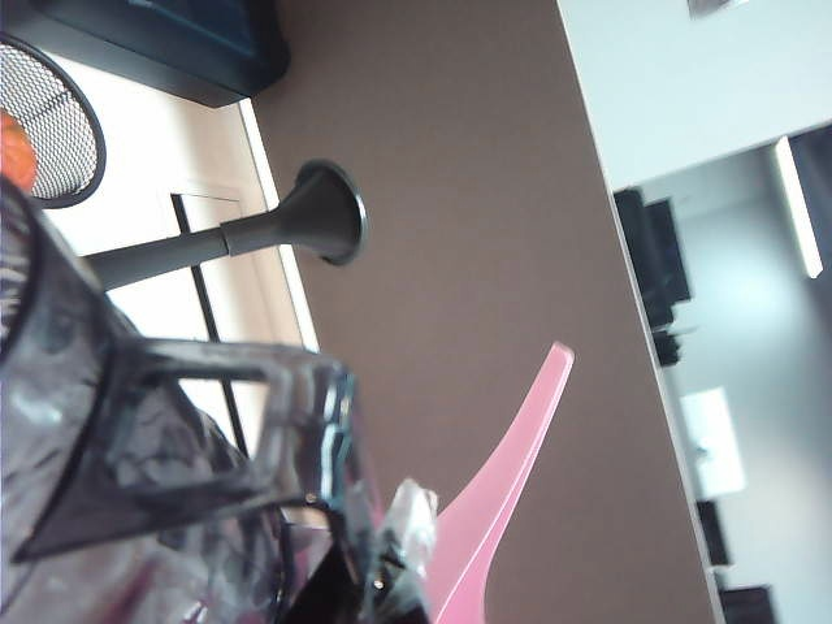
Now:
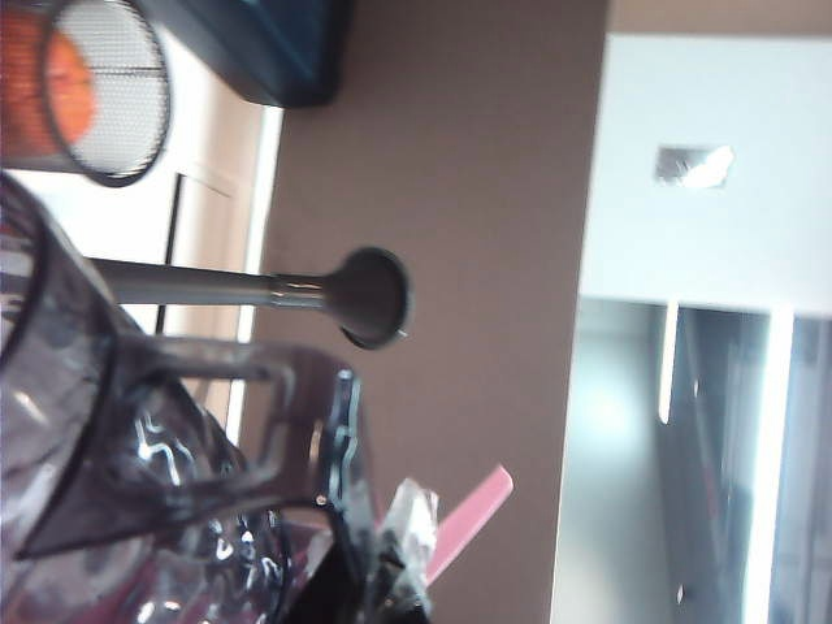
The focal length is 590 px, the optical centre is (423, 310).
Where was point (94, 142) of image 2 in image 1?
[41, 179]
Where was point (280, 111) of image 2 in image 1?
[248, 103]
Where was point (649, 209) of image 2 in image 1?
[701, 59]
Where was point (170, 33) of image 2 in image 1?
[111, 70]
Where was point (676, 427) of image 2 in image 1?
[828, 276]
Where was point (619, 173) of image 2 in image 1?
[654, 35]
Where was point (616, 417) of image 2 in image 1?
[758, 291]
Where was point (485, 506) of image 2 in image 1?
[551, 388]
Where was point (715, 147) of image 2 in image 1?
out of view
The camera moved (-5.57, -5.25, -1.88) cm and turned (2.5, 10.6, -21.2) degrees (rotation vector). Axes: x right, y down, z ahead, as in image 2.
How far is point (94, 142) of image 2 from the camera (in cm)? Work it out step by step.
Same point in image 1: (41, 179)
Lens distortion: small
With the camera's turn undone = (41, 179) rotated by (-2.5, -10.6, 21.2) degrees = (-43, 22)
Parallax in x = -43 − 94 = -137 px
Pixels from centre = -43 − 423 = -466 px
Depth = (focal length × move right − pixels from centre × move ahead) / parallax = (590 × (-5.57) − (-466) × (-1.88)) / (-137) = (-3286.3 − 876.08) / (-137) = -4162.38 / (-137) = 30.4 cm
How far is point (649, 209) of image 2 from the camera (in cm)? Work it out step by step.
Same point in image 1: (701, 59)
Lens distortion: small
With the camera's turn undone = (701, 59) rotated by (-2.5, -10.6, 21.2) degrees = (636, 193)
Parallax in y = 193 − 209 = -16 px
Pixels from centre = 193 − 310 = -117 px
Depth = (focal length × move down − pixels from centre × move ahead) / parallax = (590 × (-5.25) − (-117) × (-1.88)) / (-16) = (-3097.5 − 219.96) / (-16) = -3317.46 / (-16) = 207.3 cm
